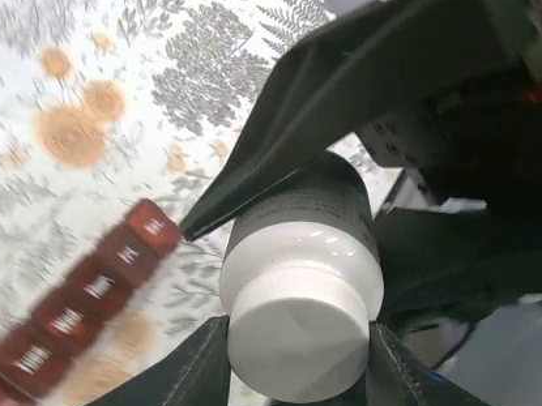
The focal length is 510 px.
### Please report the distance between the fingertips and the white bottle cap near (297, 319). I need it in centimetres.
Roughly 1.9 centimetres.

